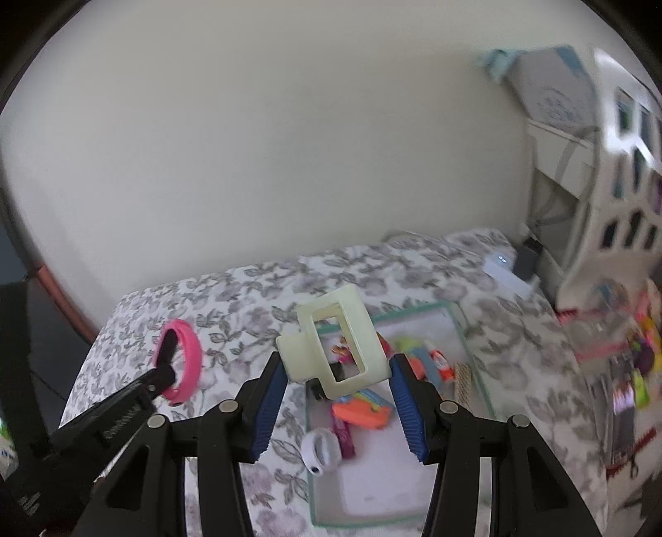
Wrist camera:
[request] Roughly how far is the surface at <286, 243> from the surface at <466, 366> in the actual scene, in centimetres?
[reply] around 48.8 centimetres
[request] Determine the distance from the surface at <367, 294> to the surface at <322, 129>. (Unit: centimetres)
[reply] around 34.3 centimetres
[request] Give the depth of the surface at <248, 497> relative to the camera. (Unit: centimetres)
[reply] around 24.3 centimetres
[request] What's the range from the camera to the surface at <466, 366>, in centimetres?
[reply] around 30.2 centimetres
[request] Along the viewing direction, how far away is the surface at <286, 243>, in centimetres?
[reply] around 61.8 centimetres
